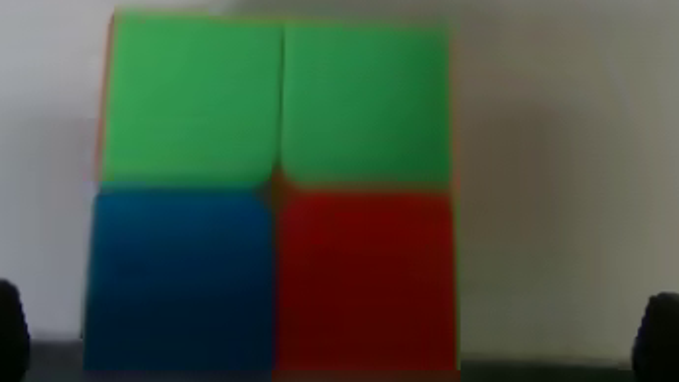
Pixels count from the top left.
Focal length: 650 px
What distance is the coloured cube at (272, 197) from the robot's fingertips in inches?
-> 0.9in
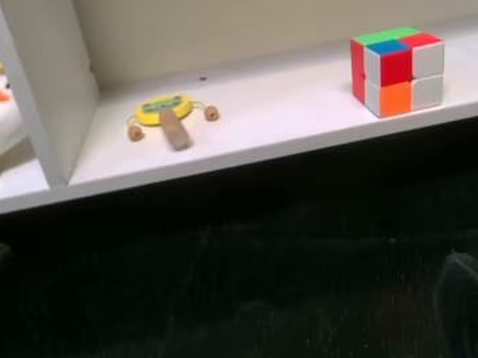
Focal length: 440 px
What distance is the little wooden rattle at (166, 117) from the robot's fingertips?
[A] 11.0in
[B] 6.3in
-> [A]
